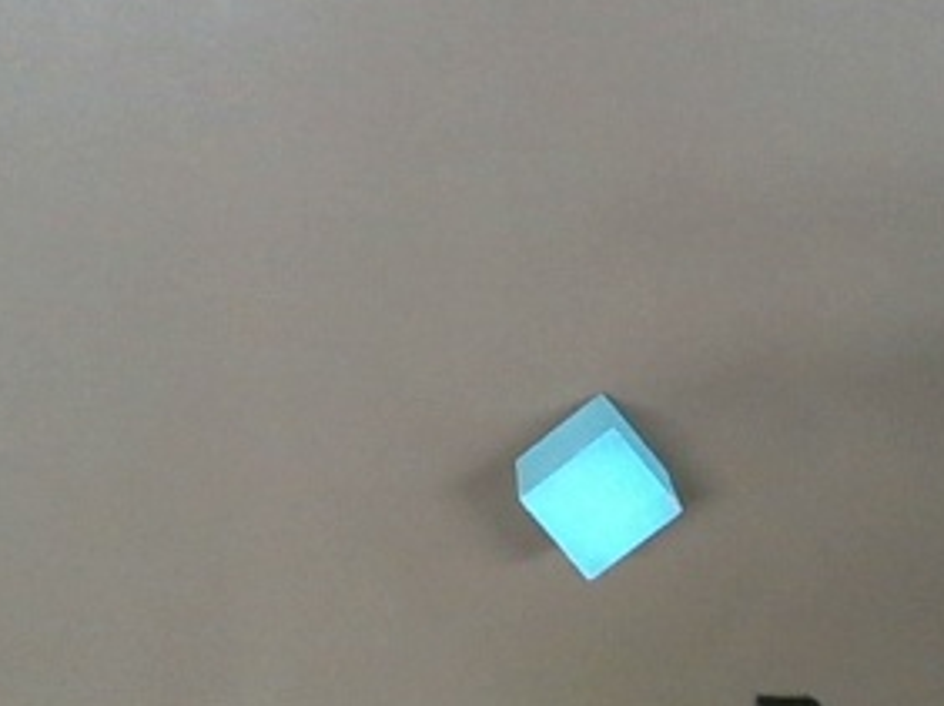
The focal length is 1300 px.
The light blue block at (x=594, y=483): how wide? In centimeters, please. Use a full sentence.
The light blue block at (x=594, y=483) is approximately 6.6 centimeters in width.
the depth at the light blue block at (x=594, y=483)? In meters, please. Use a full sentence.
The light blue block at (x=594, y=483) appears at a camera distance of 0.651 meters.
